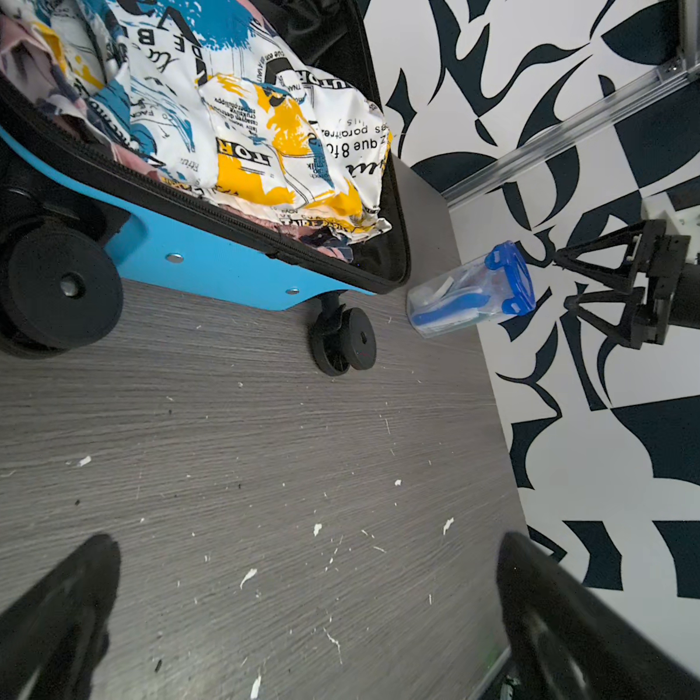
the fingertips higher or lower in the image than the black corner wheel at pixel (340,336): lower
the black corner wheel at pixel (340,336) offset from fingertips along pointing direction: 265 millimeters
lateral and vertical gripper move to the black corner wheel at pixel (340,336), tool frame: right by 43 millimeters / down by 76 millimeters
